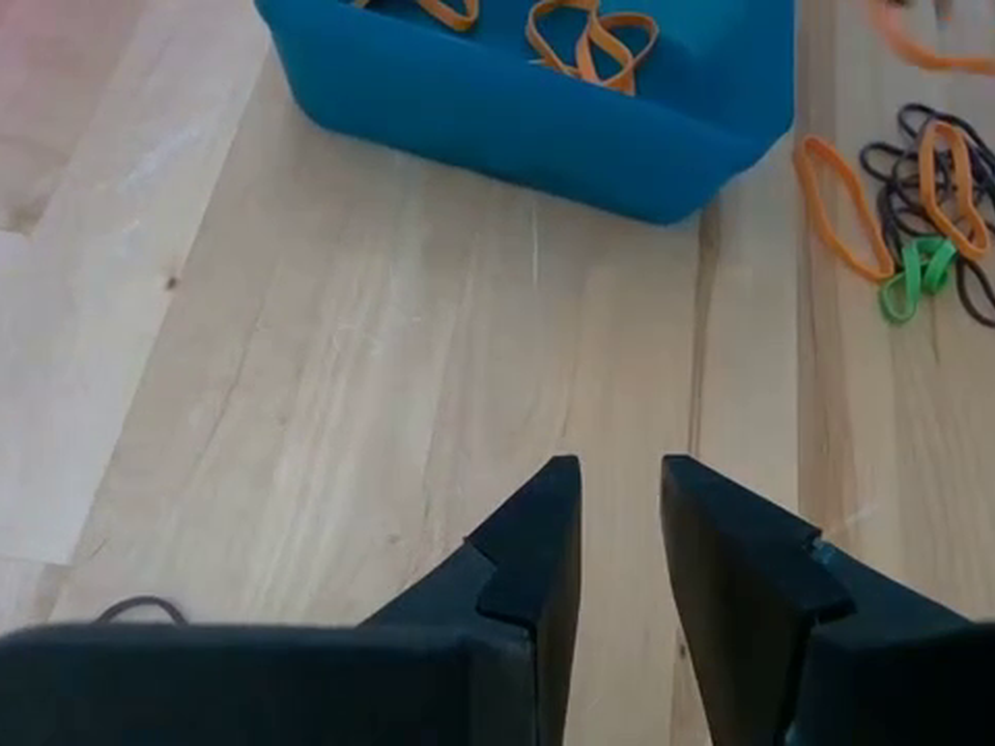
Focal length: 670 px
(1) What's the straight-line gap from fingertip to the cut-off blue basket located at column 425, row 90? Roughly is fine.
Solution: Measured from the fingertips, the cut-off blue basket is 0.17m away.
